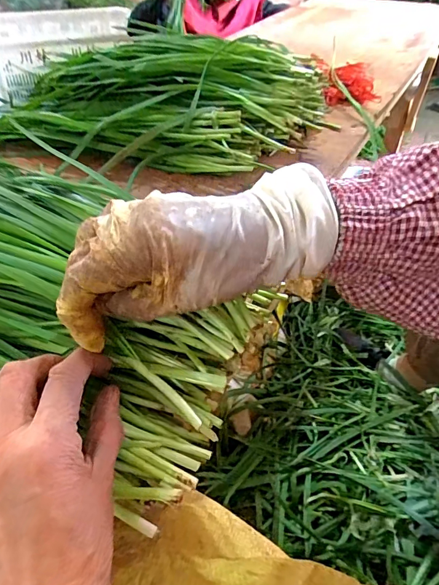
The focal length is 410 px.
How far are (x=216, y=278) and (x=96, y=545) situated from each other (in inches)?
5.06

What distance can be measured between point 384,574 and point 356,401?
0.263m

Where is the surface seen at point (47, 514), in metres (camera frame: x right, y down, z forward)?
(-0.068, 0.088, 0.156)

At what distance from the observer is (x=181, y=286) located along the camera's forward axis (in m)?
0.204

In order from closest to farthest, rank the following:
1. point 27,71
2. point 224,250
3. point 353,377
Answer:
point 224,250 → point 353,377 → point 27,71

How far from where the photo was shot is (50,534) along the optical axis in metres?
0.155

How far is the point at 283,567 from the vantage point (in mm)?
297

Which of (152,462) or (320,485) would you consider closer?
(152,462)

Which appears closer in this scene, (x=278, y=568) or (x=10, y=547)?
(x=10, y=547)

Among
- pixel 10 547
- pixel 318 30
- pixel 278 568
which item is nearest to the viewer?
pixel 10 547

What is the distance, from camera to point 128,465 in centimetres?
21.9

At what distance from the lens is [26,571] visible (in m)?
0.151

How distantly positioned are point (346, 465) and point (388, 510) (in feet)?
0.261

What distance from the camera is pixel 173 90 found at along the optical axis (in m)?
0.494

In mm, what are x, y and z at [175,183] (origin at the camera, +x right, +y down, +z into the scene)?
(-54, -133, 493)

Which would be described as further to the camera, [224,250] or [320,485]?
[320,485]

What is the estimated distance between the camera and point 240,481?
53.6 centimetres

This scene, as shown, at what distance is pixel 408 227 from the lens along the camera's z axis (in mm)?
217

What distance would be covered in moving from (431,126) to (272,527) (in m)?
1.767

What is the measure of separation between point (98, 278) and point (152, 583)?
0.179 m

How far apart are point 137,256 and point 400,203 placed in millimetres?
139

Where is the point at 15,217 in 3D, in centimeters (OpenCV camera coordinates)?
(-14.2, -5.2, 27.7)

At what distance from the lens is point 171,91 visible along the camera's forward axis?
49.5 centimetres
